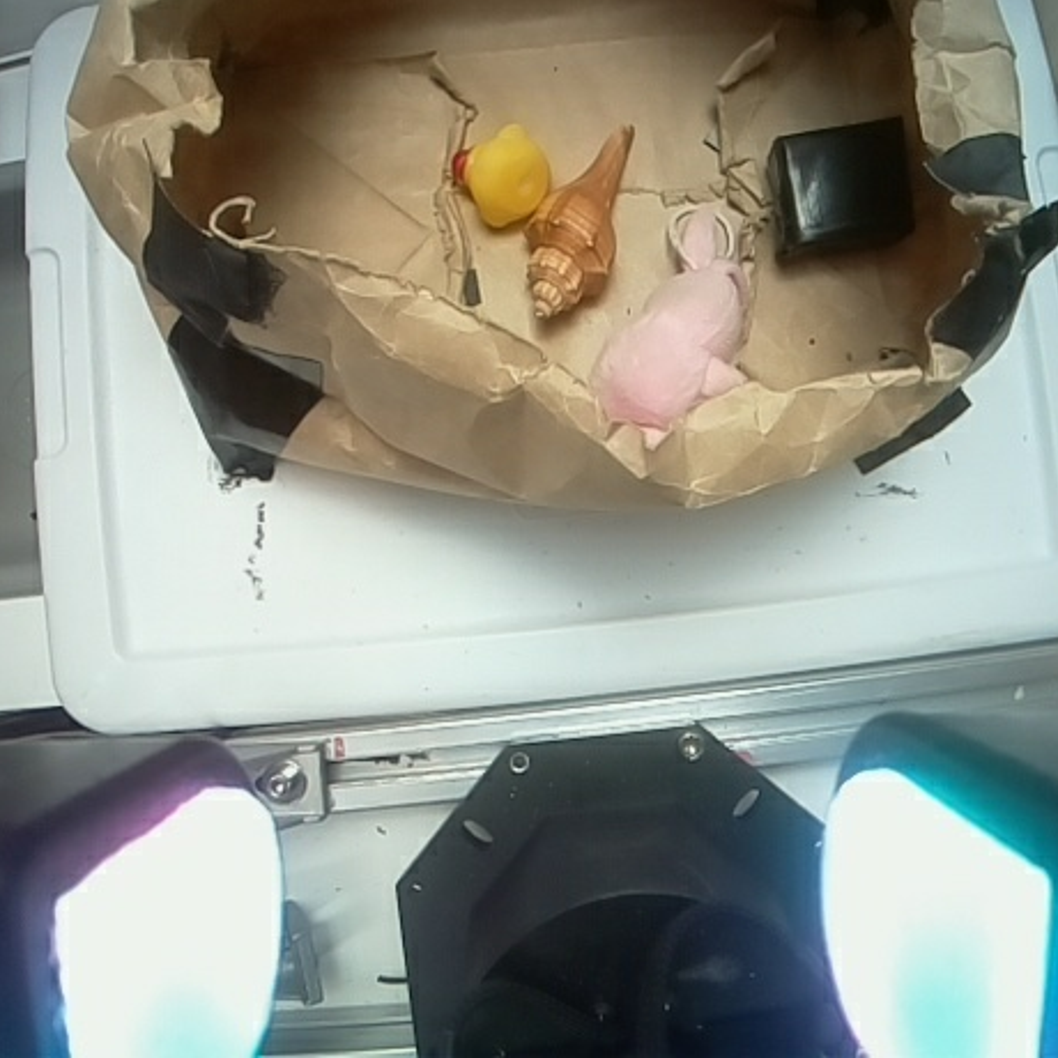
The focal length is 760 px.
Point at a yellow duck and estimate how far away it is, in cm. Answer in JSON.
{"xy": [507, 175], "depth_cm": 27.7}
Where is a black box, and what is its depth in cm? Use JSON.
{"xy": [845, 185], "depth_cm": 26.5}
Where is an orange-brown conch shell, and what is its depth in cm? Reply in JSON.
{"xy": [580, 226], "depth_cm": 27.5}
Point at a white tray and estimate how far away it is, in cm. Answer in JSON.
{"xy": [520, 576], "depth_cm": 29.5}
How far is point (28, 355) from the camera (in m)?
0.32
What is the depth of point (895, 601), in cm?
28.9
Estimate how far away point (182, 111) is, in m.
0.19
